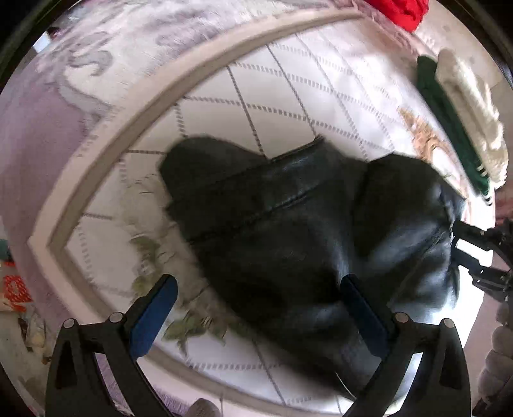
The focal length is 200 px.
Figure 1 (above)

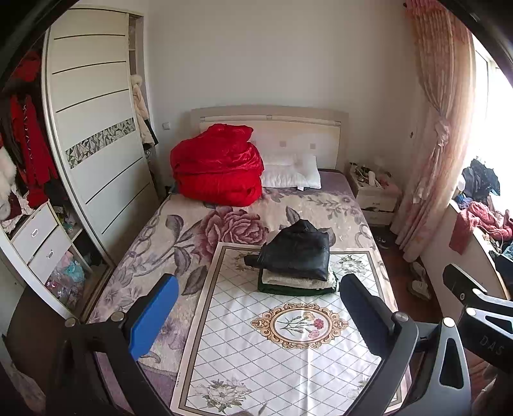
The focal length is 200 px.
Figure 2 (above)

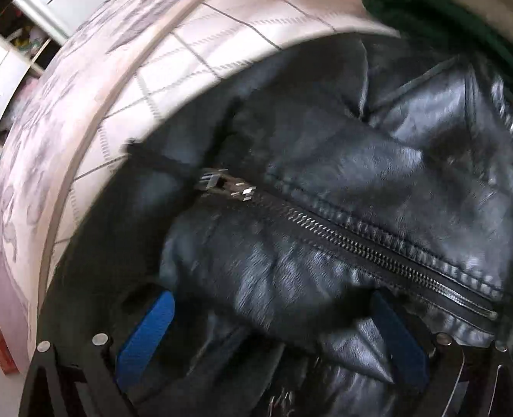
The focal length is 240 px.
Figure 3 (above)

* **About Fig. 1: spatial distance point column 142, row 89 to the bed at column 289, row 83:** 12.7 cm
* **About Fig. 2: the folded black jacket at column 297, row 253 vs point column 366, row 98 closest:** the folded black jacket at column 297, row 253
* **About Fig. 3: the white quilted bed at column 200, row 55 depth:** 17.0 cm
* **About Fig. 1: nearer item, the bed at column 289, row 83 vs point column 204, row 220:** point column 204, row 220
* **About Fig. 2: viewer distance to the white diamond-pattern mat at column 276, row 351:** 58.5 cm
